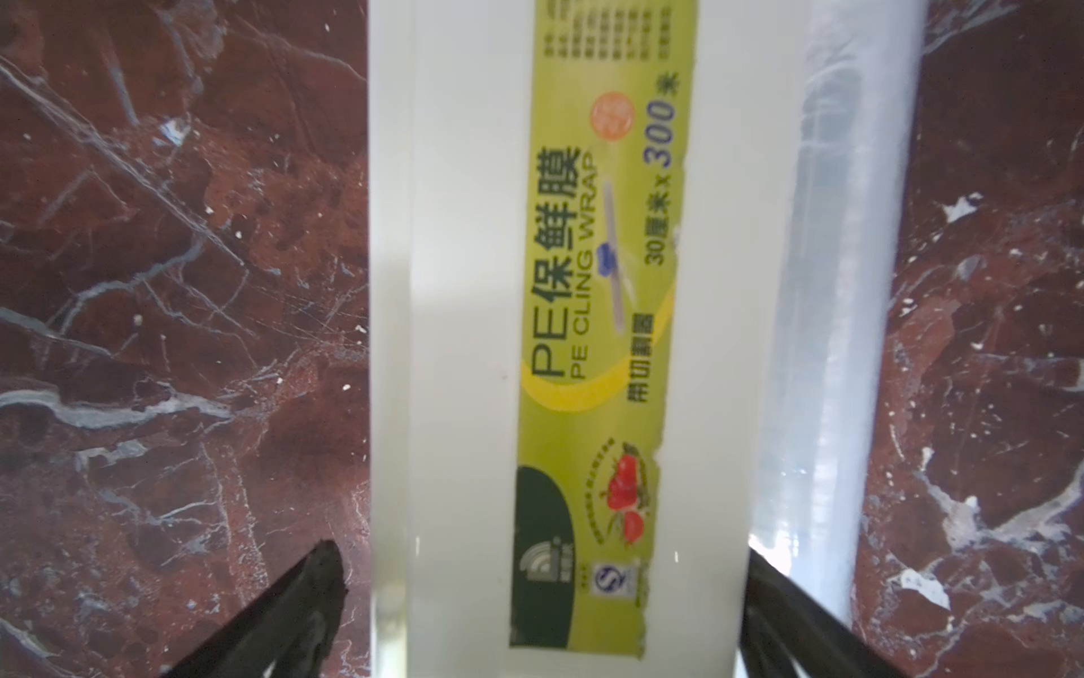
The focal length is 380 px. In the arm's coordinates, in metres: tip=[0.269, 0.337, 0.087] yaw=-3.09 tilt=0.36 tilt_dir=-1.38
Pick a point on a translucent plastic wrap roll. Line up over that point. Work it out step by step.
Translucent plastic wrap roll: at (864, 34)
Going straight down, the gripper lands at: (549, 561)
Offset right in the picture ~ 0.122 m
Offset up in the picture ~ 0.158 m
Picture right, in the arm's axes = (cos(yaw), sin(yaw)) = (cos(-3.09), sin(-3.09)) = (-0.999, -0.052)
Picture up, in the arm's axes = (-sin(yaw), cos(yaw)) = (0.052, -0.999)
Move = offset right * picture right + offset up * picture up = 0.122 * (-0.999, -0.052) + 0.158 * (0.052, -0.999) = (-0.114, -0.164) m
Target = tip + move = (0.269, 0.337) + (-0.114, -0.164) = (0.155, 0.173) m
Distance to move = sqrt((-0.114)**2 + (-0.164)**2) = 0.200 m
Lined up already (within 0.02 m)? 0.200 >= 0.02, so no
